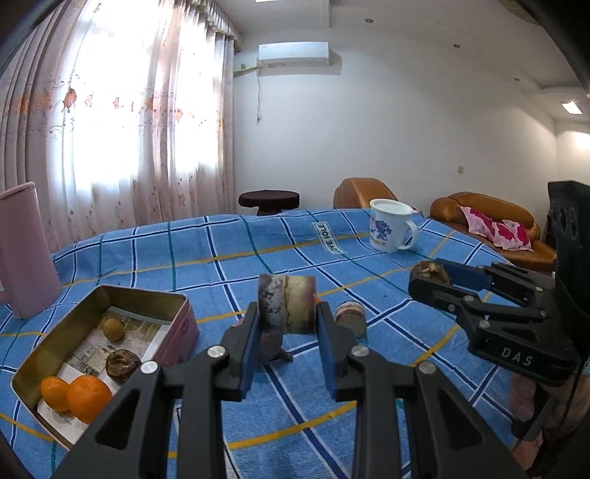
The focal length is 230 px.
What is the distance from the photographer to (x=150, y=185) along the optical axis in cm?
115.9

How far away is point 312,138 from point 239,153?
86.7 centimetres

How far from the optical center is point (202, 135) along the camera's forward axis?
1.77m

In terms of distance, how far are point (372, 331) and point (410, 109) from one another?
2819 mm

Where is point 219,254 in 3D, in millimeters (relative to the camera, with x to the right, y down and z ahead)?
(-125, 4, 395)

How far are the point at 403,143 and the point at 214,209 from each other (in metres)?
2.23

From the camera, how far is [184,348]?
0.615 ft

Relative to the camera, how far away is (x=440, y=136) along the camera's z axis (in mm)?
2024

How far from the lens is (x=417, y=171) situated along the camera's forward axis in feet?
7.37

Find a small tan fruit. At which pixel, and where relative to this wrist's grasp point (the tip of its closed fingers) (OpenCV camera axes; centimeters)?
(113,329), offset (-19.8, 5.3, 5.6)

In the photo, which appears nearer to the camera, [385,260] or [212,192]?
[385,260]

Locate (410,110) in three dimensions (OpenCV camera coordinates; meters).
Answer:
(1.429, -1.660, 1.977)

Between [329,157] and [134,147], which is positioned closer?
[134,147]

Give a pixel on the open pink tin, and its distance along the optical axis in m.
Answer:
[186,324], 0.199 m

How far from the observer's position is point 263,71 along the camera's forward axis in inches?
78.81

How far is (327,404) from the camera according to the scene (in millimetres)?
152

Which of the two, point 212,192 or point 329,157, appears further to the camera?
point 329,157

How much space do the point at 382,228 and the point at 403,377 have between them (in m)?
0.41

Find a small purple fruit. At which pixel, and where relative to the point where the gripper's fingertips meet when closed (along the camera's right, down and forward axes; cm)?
(350, 316), offset (6.4, 3.1, 8.9)

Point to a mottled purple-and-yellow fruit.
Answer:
(287, 308)

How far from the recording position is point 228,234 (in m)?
0.42
